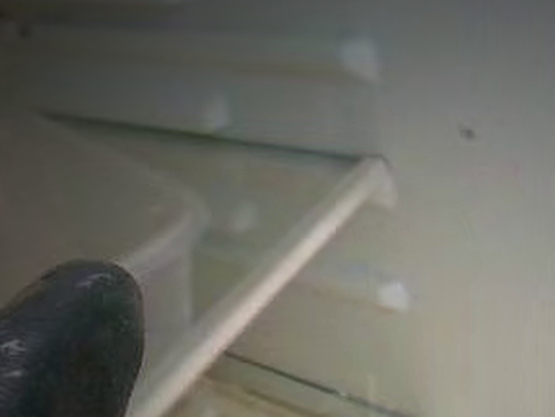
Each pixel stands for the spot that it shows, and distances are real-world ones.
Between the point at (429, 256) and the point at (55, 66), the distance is 8.2 inches.
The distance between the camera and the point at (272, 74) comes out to 13.2 inches.
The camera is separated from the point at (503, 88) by 11.2 inches.
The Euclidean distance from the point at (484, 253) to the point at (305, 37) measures 4.6 inches.
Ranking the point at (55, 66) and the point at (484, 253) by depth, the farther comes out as the point at (55, 66).
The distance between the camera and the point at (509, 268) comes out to 13.0 inches.
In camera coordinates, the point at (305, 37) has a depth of 12.5 inches.
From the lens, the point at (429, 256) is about 13.8 inches away.
